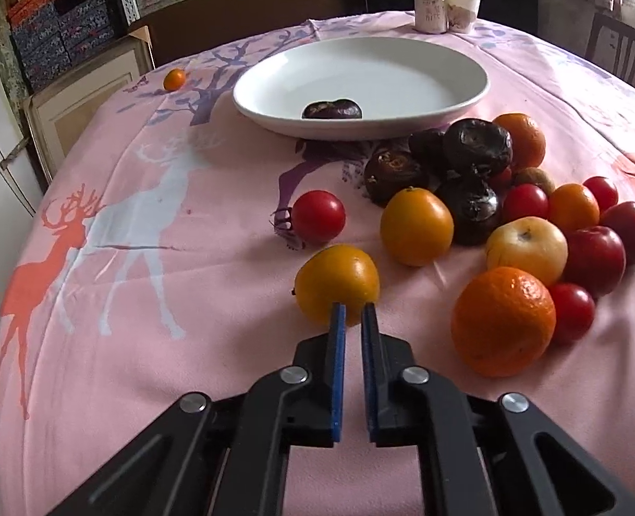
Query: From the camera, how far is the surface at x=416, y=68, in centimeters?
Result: About 32.0 cm.
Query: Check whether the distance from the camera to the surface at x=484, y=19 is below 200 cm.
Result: Yes.
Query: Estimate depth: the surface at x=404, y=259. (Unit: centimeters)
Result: About 15.2 cm.
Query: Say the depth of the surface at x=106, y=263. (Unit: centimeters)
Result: About 19.8 cm.
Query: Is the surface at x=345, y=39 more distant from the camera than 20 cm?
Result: Yes.
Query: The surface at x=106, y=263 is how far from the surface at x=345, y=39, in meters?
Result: About 0.380 m.
